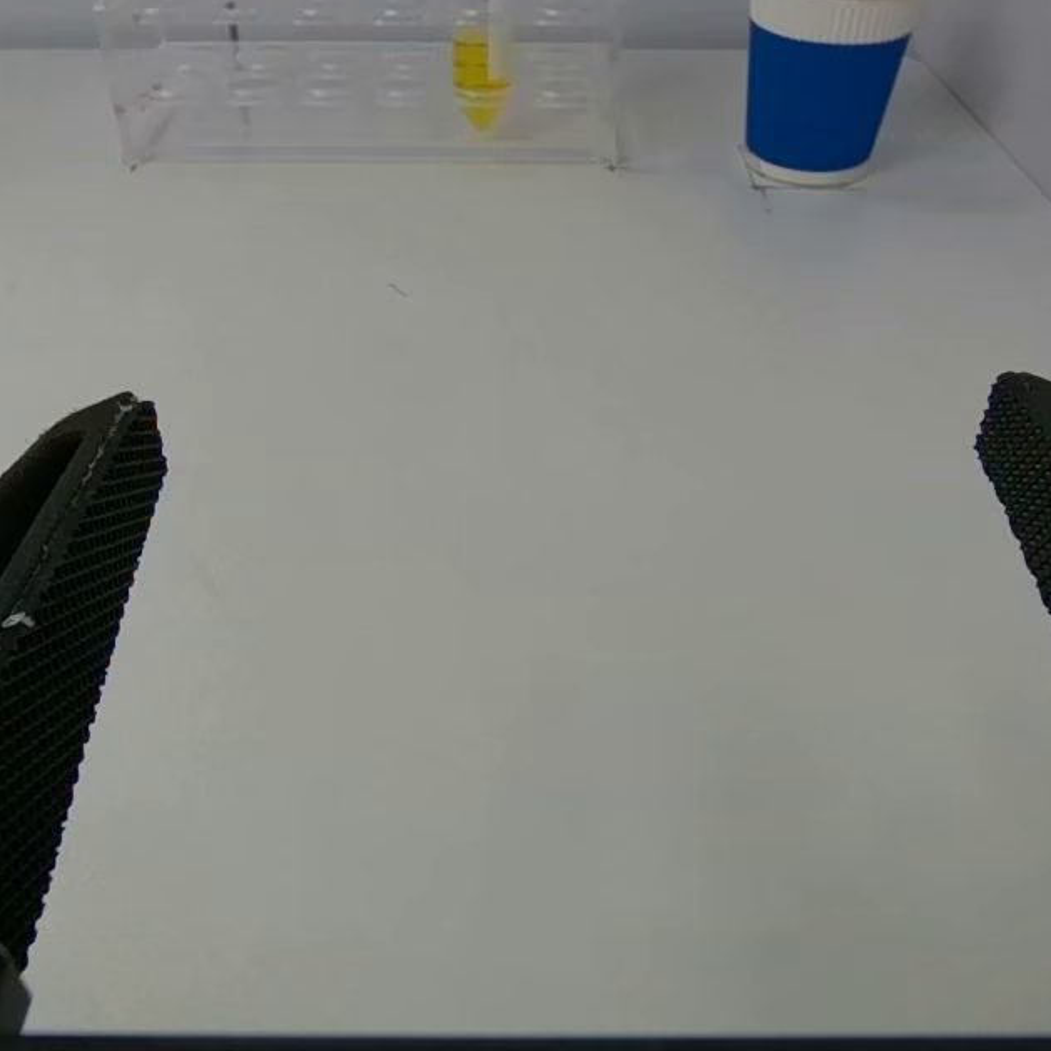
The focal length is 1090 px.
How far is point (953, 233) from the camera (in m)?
0.468
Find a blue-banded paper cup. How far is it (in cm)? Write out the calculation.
Location: (832, 29)
Endpoints: (749, 61), (898, 66)
Size in pixels = sqrt((898 - 749)^2 + (66 - 61)^2) = 149 px
Physical size: about 6.2 cm
Distance from the camera = focal length * physical size / size in pixels = 1090 * 6.2 / 149 = 45.4 cm
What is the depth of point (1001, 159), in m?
0.528
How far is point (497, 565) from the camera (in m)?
0.309
